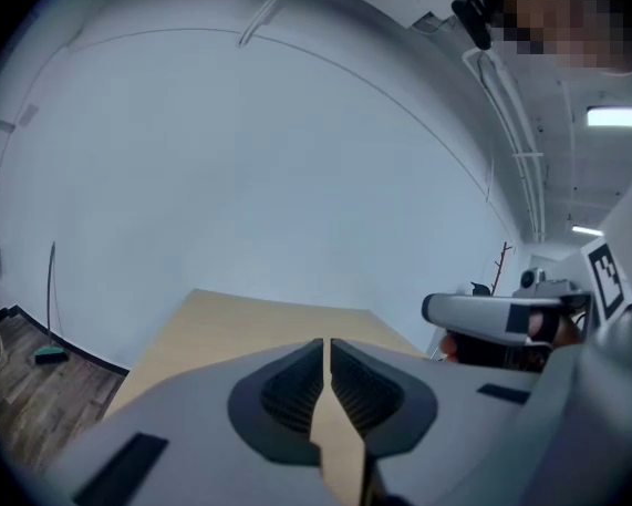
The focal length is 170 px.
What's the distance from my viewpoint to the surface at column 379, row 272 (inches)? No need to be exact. 38 in
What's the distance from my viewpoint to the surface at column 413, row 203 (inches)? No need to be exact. 37 in
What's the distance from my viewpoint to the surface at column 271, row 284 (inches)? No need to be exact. 31 in
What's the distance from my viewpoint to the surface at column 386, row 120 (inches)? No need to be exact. 31 in
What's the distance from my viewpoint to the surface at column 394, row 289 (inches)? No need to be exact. 41 in
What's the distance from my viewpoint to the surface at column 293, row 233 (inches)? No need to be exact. 30 in
